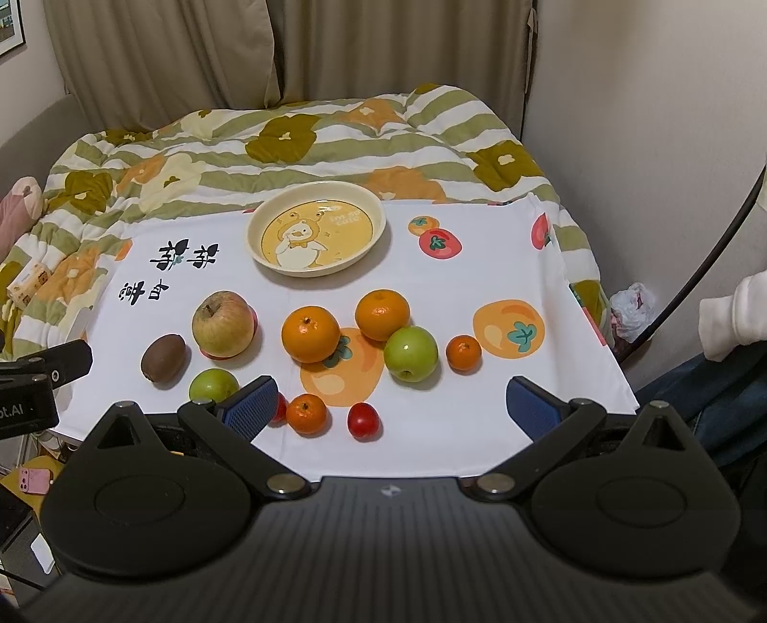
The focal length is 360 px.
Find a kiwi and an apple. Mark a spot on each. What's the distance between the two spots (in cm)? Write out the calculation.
Kiwi: pixel (163, 360), depth: about 34.1 cm
Apple: pixel (411, 353), depth: about 33.4 cm
Difference across the image: about 27.6 cm
Depth difference = 34.1 - 33.4 = 0.7 cm
Total distance = sqrt(difference across the image^2 + depth difference^2) = sqrt(27.6^2 + 0.7^2) = 27.6 cm
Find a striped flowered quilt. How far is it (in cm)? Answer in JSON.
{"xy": [432, 144], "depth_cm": 95.6}
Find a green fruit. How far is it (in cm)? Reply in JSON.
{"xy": [214, 384], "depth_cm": 31.0}
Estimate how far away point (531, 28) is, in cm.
102.1
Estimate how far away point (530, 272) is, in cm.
45.8
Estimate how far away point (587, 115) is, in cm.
90.3
